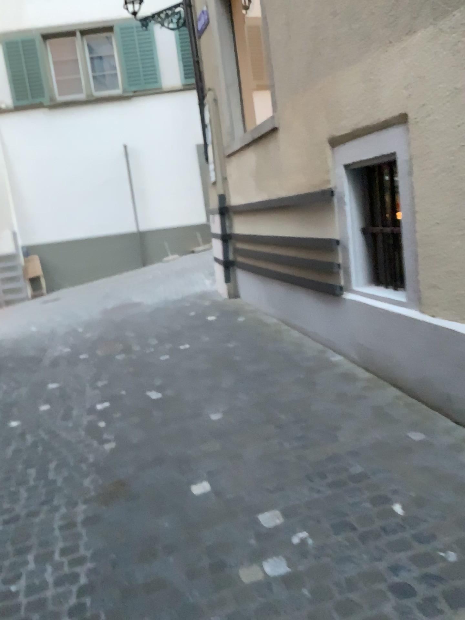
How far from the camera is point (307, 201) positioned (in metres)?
4.48

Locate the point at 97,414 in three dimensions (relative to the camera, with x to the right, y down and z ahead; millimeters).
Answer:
(-1002, 826, 3875)

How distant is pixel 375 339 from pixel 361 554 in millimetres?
1873

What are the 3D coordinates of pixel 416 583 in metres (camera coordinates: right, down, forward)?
(0.63, 0.96, 1.78)

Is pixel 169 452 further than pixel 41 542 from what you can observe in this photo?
Yes

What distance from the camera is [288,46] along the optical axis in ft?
13.8

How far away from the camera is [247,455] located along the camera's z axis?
2871 millimetres

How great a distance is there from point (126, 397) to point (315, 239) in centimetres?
202

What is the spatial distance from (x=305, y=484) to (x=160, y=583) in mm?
824

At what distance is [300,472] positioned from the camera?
2604mm

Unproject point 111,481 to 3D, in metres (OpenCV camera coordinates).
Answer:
(-0.65, 0.97, 2.84)

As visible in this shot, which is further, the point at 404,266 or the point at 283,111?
the point at 283,111

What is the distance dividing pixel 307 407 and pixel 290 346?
4.38 feet

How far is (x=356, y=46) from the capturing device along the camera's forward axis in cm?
323

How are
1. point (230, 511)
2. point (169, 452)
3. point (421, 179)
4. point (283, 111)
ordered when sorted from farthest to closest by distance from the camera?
1. point (283, 111)
2. point (169, 452)
3. point (421, 179)
4. point (230, 511)

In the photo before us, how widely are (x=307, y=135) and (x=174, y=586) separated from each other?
3339mm

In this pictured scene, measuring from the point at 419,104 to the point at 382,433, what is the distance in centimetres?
175

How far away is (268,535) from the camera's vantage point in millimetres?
2160

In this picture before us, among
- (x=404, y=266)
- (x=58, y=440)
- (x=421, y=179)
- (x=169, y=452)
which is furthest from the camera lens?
(x=58, y=440)

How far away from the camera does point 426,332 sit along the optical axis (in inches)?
117

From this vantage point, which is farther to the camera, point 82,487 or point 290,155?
point 290,155

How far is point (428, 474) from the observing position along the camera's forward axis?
2379 millimetres

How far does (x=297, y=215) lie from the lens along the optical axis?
475 centimetres
